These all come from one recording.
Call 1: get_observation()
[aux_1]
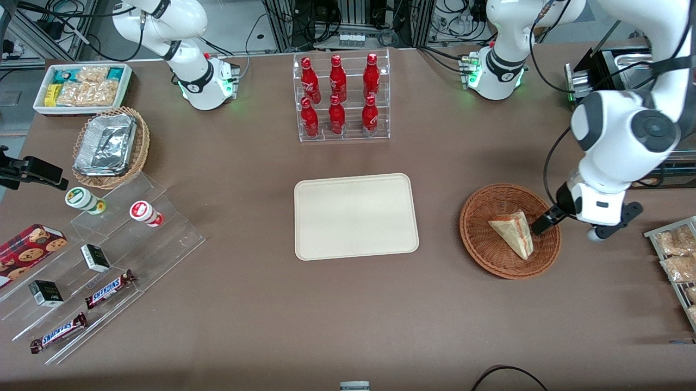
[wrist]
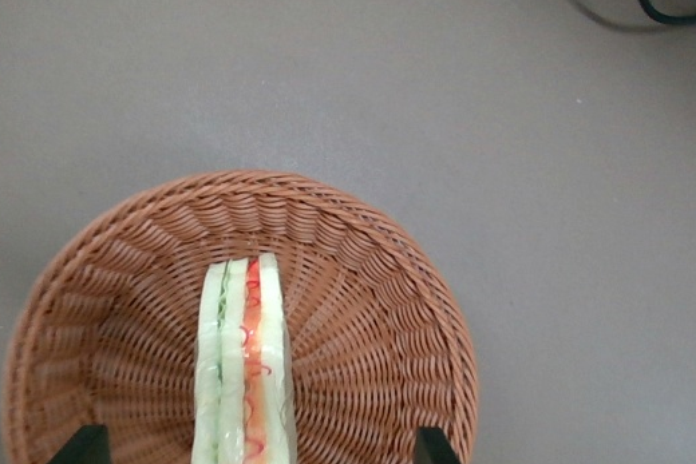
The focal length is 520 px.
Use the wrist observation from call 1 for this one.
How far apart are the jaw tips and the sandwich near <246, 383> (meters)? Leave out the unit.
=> 0.109
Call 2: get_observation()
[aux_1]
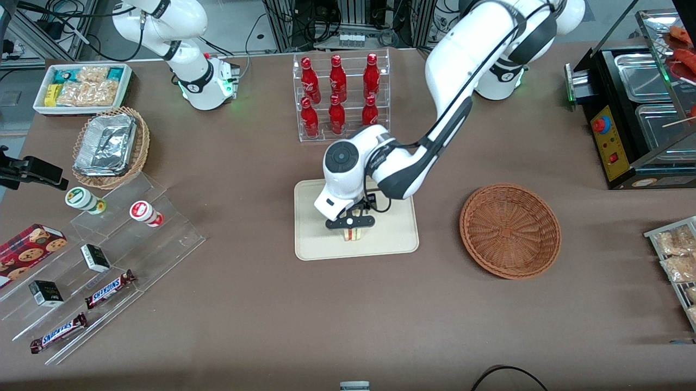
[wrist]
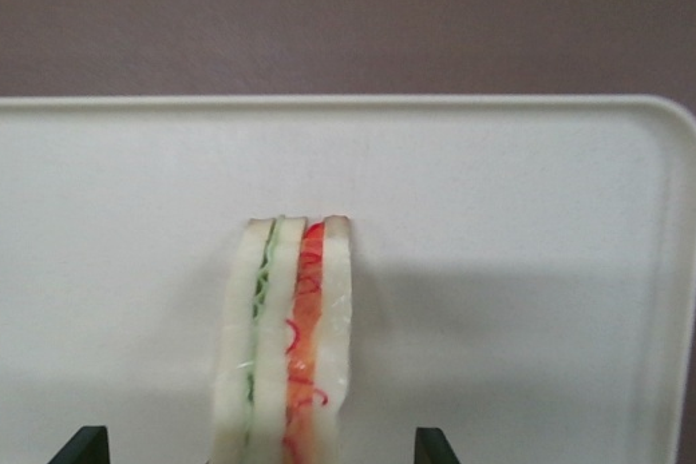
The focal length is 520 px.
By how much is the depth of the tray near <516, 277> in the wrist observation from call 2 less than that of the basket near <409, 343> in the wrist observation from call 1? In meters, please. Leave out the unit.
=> 0.122
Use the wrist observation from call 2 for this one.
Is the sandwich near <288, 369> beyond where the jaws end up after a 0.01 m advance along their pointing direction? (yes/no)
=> yes
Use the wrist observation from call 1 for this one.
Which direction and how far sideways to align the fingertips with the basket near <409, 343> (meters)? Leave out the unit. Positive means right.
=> 0.086
